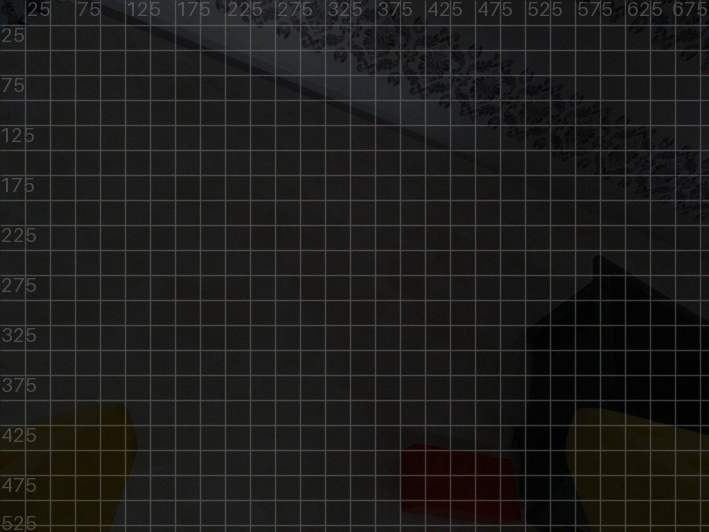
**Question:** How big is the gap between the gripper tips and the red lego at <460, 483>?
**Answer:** Estimated at 17.1 cm.

